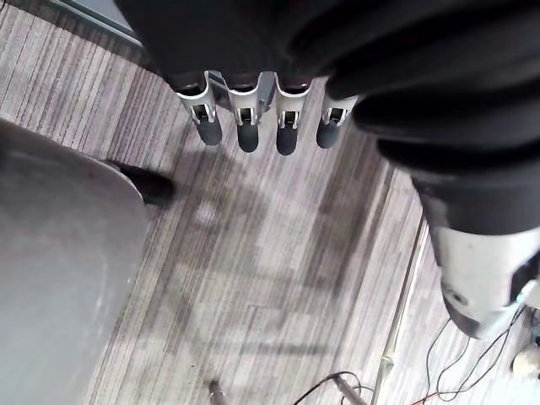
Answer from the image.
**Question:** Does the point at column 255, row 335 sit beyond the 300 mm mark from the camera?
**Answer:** yep

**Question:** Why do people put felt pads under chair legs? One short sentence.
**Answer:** They keep the chair legs from scratching the floor.

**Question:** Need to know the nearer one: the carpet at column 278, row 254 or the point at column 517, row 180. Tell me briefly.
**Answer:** The closer one is the point at column 517, row 180.

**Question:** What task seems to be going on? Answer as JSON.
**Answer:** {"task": "unclear; the robot hand is held above the floor with nothing in its grasp"}

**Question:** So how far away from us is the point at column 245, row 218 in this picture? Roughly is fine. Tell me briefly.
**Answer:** About 665 mm from the camera.

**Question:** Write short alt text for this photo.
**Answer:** Robotic hand above a streaked grey floor

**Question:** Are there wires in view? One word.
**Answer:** Yes

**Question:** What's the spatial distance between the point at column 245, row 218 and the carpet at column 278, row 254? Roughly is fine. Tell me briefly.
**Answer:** The distance is about 143 mm.

